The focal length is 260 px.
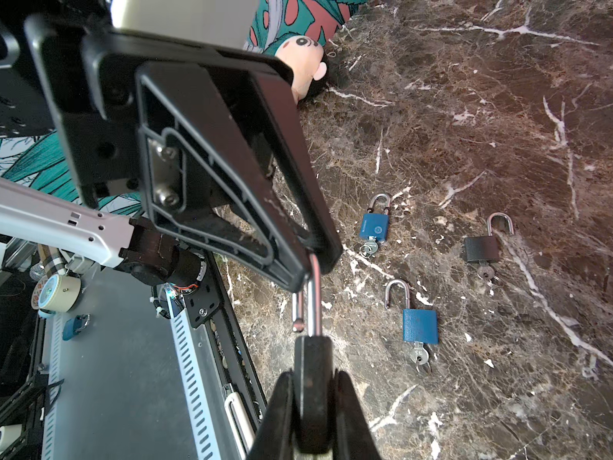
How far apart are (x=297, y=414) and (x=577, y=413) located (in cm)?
30.8

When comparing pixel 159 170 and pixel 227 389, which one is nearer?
pixel 159 170

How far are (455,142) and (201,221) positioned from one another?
0.389m

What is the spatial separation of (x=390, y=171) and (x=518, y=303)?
0.229 metres

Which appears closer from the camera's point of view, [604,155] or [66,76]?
[66,76]

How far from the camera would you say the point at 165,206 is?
109 millimetres

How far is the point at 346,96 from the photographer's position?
1.710ft

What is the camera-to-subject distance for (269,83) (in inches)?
4.30

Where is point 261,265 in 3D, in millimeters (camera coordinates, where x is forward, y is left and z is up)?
(96, 17, -13)

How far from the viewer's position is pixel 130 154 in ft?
0.345

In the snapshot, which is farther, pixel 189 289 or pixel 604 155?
pixel 189 289

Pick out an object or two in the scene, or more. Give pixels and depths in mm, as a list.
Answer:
- held padlock [312, 398]: 71 mm
- spare black padlock [481, 247]: 296 mm
- blue padlock [420, 326]: 292 mm

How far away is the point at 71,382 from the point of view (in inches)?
21.68

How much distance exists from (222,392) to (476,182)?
1.497 feet

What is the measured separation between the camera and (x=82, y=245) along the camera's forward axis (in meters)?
0.342

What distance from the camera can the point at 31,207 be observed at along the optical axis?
0.310 metres

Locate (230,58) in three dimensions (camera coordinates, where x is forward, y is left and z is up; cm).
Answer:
(10.9, 3.1, 6.6)

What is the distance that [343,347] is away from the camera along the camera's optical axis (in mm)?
335
